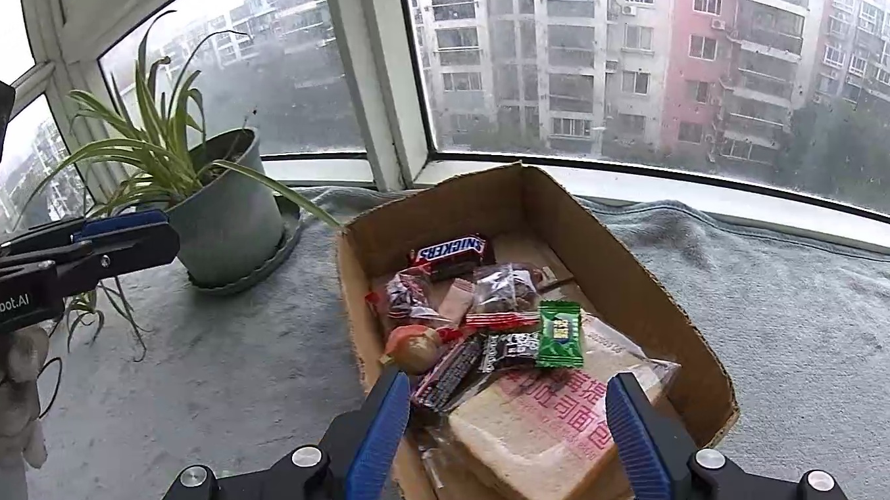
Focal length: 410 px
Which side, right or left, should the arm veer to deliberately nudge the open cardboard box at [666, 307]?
Right
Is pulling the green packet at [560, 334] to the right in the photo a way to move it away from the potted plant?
Yes
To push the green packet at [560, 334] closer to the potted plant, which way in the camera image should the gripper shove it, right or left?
Left
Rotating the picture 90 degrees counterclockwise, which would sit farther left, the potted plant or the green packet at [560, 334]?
The potted plant
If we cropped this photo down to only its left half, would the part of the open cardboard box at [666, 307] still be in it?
No
